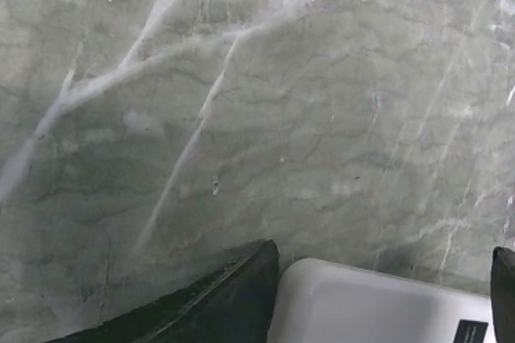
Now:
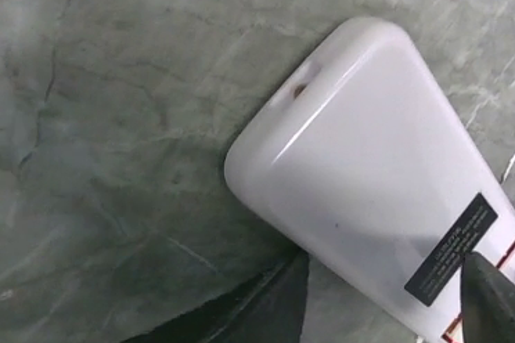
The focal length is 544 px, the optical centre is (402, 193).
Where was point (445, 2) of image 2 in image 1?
[391, 172]
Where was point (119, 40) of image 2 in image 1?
hidden
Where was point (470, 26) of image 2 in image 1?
[420, 179]
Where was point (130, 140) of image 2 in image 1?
out of view
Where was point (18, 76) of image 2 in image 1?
out of view
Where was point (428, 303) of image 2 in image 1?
out of view
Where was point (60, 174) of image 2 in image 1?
out of view
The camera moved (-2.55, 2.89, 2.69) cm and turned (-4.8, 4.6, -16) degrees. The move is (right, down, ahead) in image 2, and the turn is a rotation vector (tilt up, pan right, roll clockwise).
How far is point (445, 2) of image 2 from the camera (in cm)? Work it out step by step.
Match in image 1: (391, 172)
Lens distortion: small
Corrected for the turn = (391, 172) rotated by (4.8, -4.6, 16) degrees = (360, 118)
Parallax in y = 118 - 2 = 116 px
Pixels from centre = 118 - 193 = -75 px
Depth = (focal length * move down - pixels from centre * move ahead) / parallax = (544 * 2.89 - (-75) * 2.69) / 116 = (1572.16 - (-201.75)) / 116 = 1773.91 / 116 = 15.3 cm
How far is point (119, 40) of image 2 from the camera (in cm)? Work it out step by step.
Match in image 1: hidden, so can't triangulate
Estimated depth ≈ 10.2 cm
